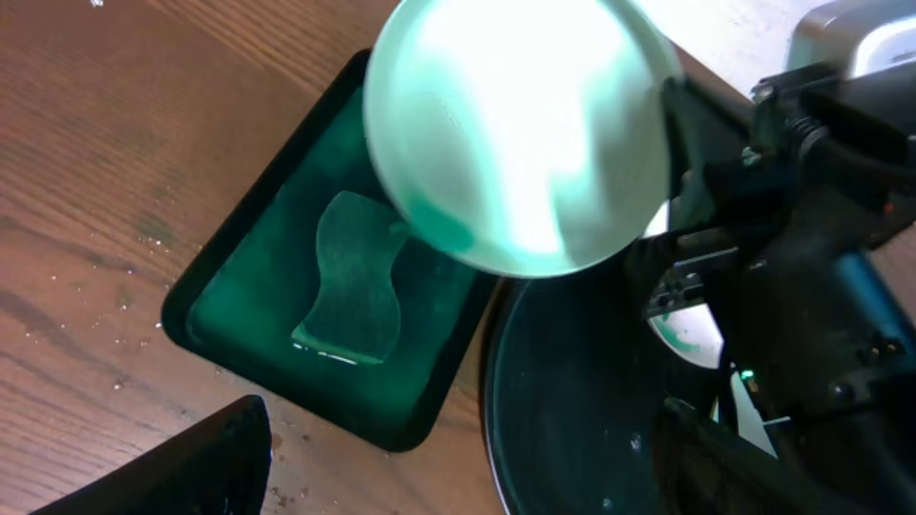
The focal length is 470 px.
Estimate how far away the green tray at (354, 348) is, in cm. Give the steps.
Actual size ~ 20.2 cm
Edge pixels: (255, 184), (464, 348)
Size in pixels = sqrt((464 - 255)**2 + (348 - 184)**2) = 266 px
Distance from the camera = focal length * actual size / size in pixels = 470 * 20.2 / 266 = 35.7 cm
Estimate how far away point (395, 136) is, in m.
0.26
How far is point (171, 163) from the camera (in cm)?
33.1
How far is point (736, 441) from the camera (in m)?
0.07
